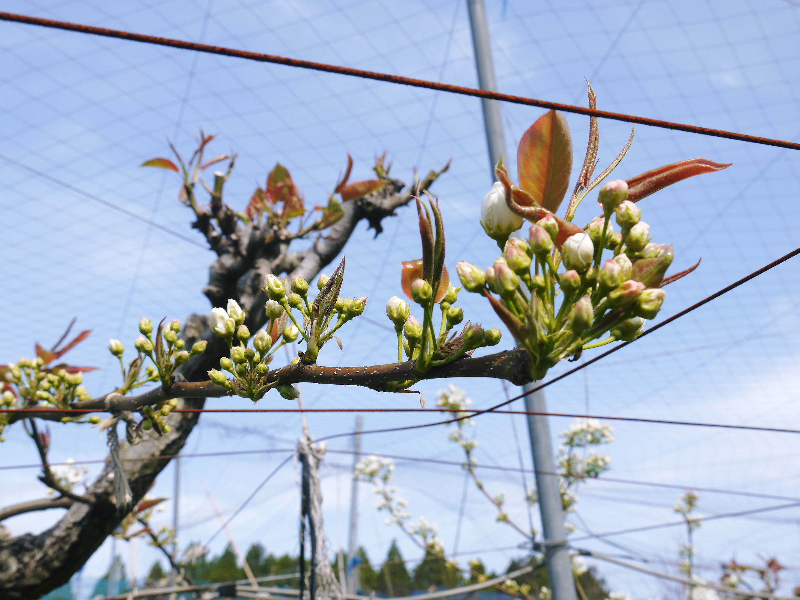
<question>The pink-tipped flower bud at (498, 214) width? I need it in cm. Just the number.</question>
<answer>1.5</answer>
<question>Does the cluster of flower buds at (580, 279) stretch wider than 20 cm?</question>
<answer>no</answer>
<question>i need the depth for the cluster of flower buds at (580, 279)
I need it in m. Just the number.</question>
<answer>0.297</answer>
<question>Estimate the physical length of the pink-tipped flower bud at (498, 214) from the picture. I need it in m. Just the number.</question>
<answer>0.024</answer>
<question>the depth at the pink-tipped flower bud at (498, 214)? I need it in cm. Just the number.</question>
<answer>32.0</answer>
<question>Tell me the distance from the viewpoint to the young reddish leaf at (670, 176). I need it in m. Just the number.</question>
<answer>0.322</answer>
